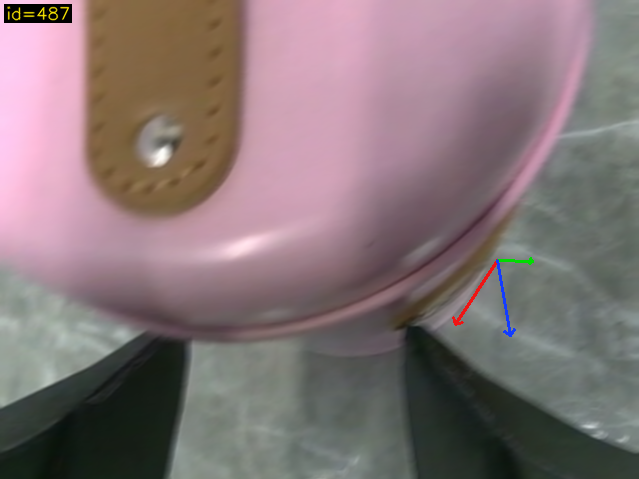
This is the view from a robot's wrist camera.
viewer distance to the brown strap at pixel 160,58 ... 7.3 centimeters.
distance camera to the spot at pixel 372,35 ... 7.1 centimeters.
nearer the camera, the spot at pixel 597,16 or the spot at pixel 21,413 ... The spot at pixel 21,413.
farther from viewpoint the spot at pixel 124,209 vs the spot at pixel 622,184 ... The spot at pixel 622,184.
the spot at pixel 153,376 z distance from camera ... 12.0 centimeters.
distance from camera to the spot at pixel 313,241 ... 7.0 centimeters.
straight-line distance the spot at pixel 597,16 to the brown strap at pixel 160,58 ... 21.6 centimeters.
